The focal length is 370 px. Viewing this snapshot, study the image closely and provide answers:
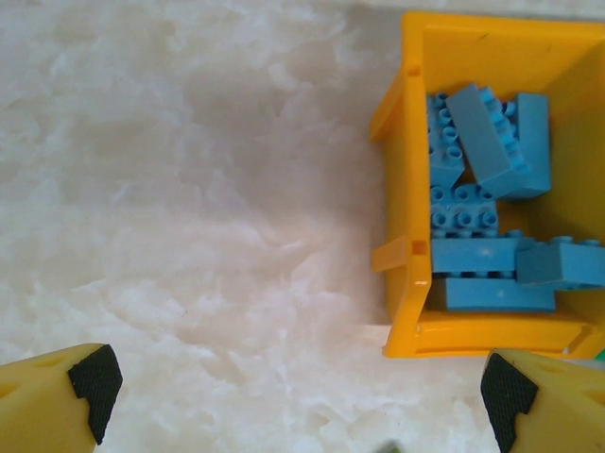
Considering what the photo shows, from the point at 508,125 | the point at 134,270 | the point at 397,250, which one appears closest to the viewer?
the point at 397,250

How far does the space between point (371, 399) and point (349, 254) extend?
0.298 ft

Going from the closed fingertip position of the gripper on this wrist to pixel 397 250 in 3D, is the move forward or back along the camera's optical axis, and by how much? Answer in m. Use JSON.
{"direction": "forward", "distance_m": 0.095}

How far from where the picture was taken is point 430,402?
0.229 m

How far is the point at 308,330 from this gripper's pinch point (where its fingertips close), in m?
0.143

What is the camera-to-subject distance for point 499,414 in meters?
0.087

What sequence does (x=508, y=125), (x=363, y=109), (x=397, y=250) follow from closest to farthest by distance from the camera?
(x=397, y=250) → (x=508, y=125) → (x=363, y=109)

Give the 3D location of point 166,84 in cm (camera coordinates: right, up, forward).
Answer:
(-9.1, 10.3, 26.1)

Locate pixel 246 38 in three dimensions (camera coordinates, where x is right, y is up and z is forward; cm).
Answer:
(-3.7, 14.1, 27.1)

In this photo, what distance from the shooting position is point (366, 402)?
22.7cm

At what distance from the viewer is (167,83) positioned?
26.1 centimetres

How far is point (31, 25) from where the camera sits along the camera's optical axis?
10.40 inches

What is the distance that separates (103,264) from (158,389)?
0.085m

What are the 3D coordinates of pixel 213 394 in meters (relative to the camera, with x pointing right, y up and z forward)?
(-0.050, -0.100, 0.224)

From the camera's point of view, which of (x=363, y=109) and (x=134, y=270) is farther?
(x=363, y=109)

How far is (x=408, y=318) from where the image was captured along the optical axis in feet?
0.599

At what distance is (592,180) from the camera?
200 millimetres

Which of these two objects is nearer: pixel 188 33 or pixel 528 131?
pixel 528 131

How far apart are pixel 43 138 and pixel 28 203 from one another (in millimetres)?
46

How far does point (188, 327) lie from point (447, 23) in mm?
225

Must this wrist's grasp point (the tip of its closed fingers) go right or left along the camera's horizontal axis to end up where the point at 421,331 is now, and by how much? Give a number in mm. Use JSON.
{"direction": "right", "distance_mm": 65}

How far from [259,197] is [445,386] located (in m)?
0.169

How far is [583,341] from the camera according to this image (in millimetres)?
197

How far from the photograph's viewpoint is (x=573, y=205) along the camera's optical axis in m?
0.211

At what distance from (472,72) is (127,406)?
0.944 ft

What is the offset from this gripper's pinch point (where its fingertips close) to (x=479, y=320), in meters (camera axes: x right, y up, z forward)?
(0.097, -0.014, 0.103)

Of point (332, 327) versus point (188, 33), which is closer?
point (332, 327)
